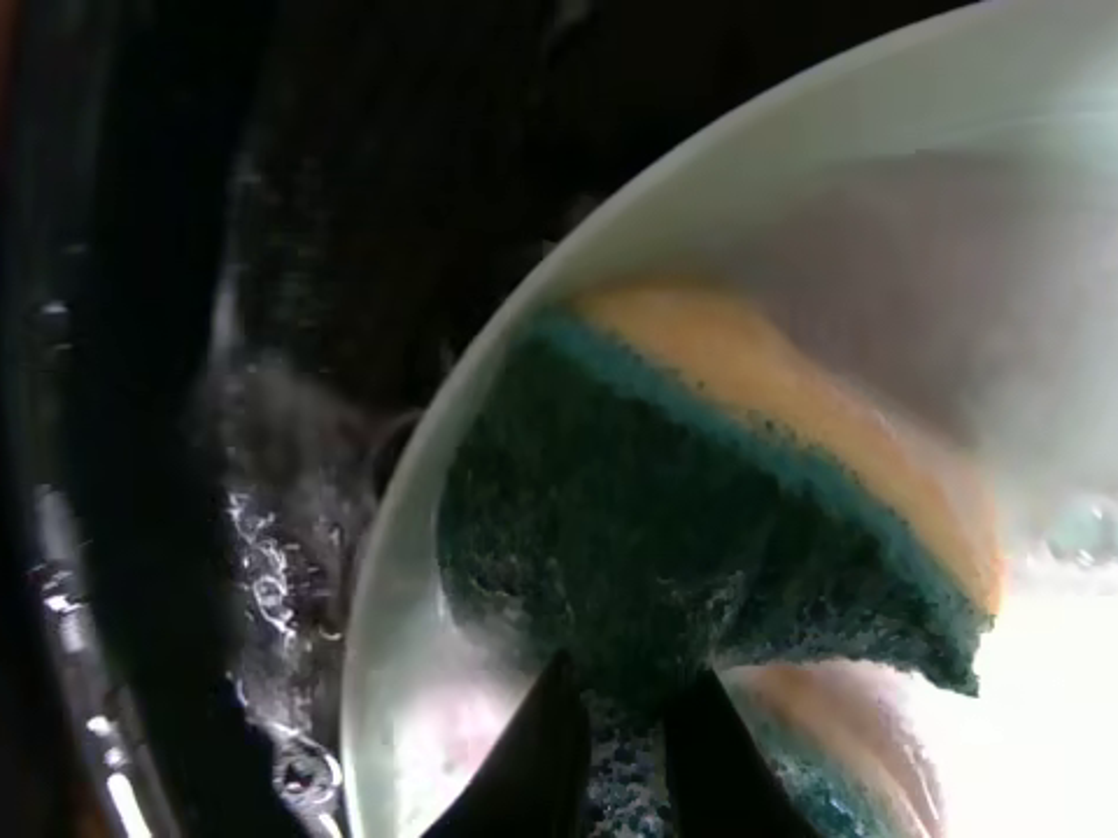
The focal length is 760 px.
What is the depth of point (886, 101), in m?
0.082
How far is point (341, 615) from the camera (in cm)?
10.1
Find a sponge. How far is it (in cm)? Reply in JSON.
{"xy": [702, 520], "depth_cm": 8.8}
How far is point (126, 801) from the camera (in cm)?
10.9
